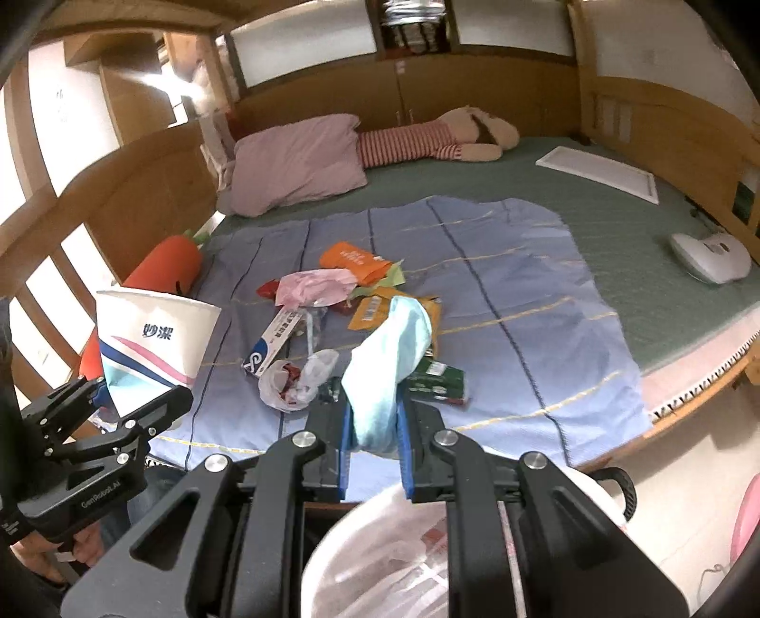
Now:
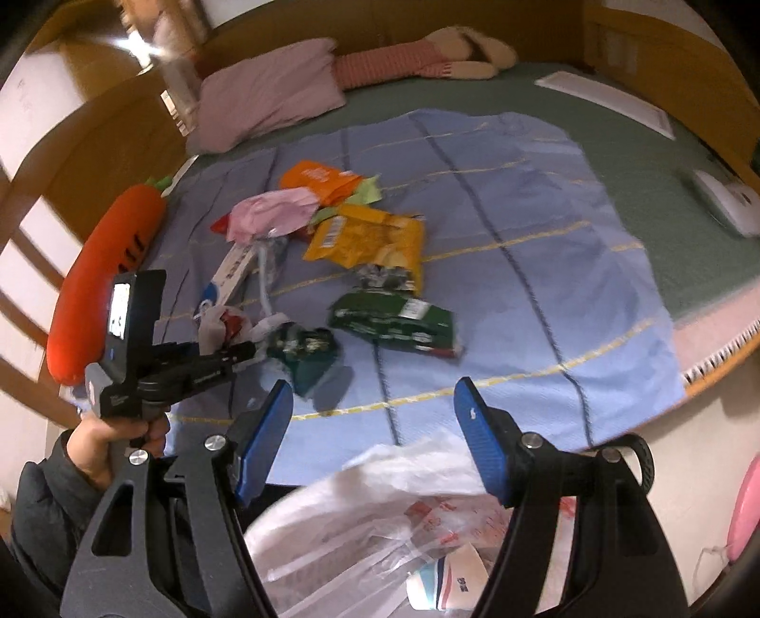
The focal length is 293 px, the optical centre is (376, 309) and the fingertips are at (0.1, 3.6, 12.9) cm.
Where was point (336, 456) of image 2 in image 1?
[377, 481]
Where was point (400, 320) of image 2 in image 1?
[424, 376]
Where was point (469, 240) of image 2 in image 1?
[475, 318]
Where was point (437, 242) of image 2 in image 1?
[451, 319]
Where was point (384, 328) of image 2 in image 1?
[411, 382]
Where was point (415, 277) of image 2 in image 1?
[434, 346]
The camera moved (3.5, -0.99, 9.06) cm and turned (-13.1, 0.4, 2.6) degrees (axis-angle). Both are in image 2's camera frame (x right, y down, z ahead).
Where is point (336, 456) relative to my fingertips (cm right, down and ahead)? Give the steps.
In image 1: (377, 481)
Lens distortion: too large to triangulate
Depth by eye ~ 22.9 cm
Right of the camera ~ -3.5 cm
Down from the camera ~ 12.7 cm
From the fingertips = (right, down, depth) - fingertips = (-3.5, 12.7, 22.9) - (0.1, 3.6, 12.9) = (-3.6, 9.1, 10.0) cm
Between the fingers? no
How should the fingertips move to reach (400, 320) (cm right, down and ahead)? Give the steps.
In image 1: (424, 376)
Lens distortion: too large to triangulate
Depth by eye ~ 23.9 cm
Right of the camera = (x - centre x) * depth / focal length = (400 - 376) * 23.9 / 293 = 2.0 cm
Down from the camera = (y - centre y) * depth / focal length = (320 - 309) * 23.9 / 293 = 0.9 cm
From the fingertips = (right, down, depth) - fingertips = (2.0, 0.9, 23.9) - (0.1, 3.6, 12.9) = (1.9, -2.7, 11.0) cm
Between the fingers? no
